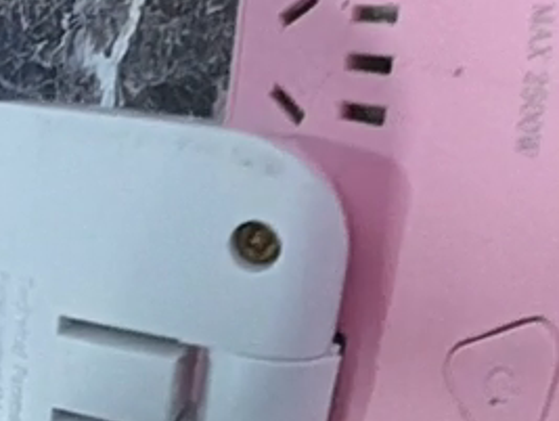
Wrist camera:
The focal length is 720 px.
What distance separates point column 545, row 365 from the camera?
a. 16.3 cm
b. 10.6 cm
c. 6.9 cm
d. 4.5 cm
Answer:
c.
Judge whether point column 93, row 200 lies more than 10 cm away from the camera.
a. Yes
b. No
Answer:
b.
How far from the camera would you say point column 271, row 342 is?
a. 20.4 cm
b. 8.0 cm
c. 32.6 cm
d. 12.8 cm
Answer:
b.
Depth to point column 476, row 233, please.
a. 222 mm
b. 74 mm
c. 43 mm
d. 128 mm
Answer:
b.
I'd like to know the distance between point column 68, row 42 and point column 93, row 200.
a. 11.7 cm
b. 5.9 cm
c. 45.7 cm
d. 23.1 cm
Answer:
a.
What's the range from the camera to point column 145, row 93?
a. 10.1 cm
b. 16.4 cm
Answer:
b.
